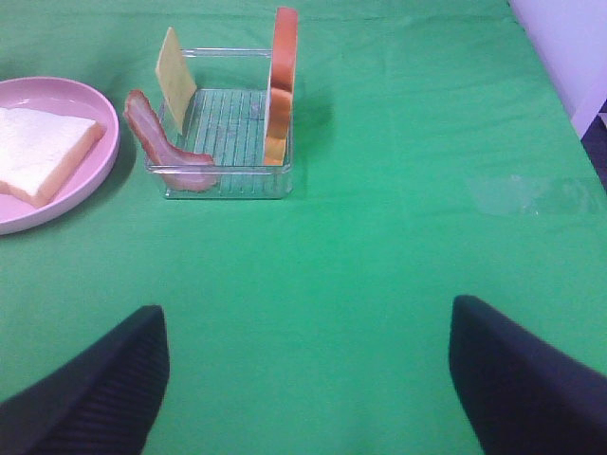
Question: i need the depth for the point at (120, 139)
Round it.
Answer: I'd say 51 centimetres.

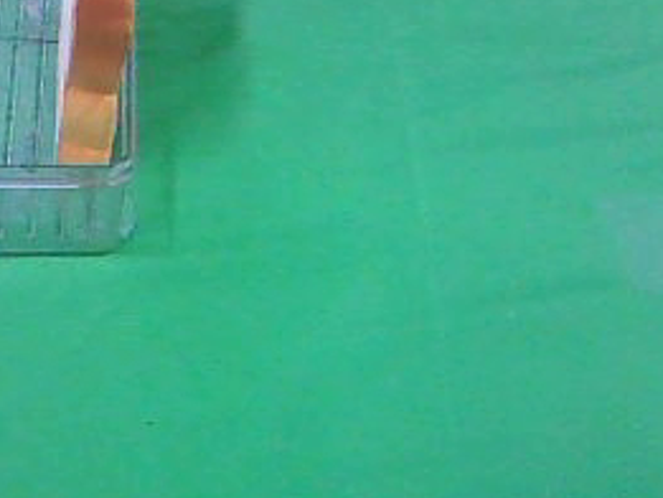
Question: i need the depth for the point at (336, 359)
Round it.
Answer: I'd say 43 centimetres.

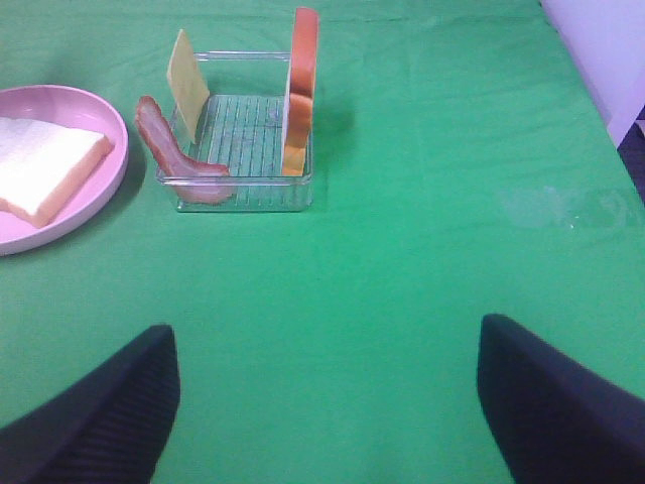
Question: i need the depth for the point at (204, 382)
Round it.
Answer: I'd say 36 centimetres.

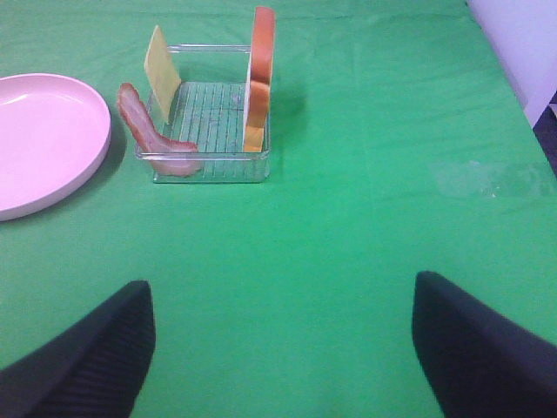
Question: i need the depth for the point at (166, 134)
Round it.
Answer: I'd say 50 centimetres.

